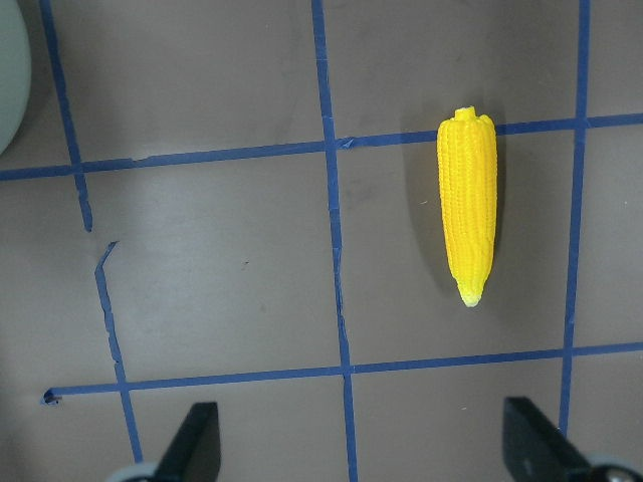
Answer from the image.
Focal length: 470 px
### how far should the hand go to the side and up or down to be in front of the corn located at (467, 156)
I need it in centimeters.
10.9cm right, 10.6cm up

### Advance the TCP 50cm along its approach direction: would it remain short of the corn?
no

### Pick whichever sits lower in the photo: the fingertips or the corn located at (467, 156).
the fingertips

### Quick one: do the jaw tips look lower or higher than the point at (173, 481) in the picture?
higher

